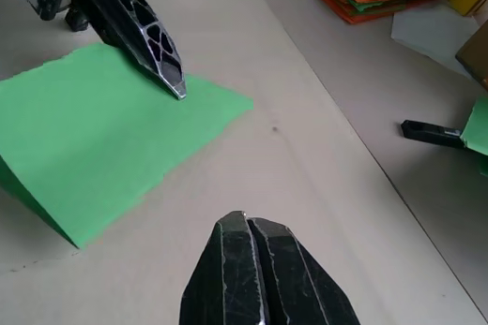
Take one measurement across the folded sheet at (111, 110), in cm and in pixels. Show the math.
Actual span ≈ 7.8 cm
Endpoints: (65, 55), (164, 175)
Apparent span = √((164 − 65)² + (175 − 55)²) = 156 px
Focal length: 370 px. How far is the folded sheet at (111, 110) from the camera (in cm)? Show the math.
Distance from the camera = focal length × actual span / apparent span = 370 × 7.8 / 156 = 18.5 cm
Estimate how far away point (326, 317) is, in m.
0.061
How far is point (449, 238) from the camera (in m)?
0.252
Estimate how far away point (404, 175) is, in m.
0.275
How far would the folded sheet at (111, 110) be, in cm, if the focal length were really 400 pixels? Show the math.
Distance from the camera = focal length × actual span / apparent span = 400 × 7.8 / 156 = 20.0 cm
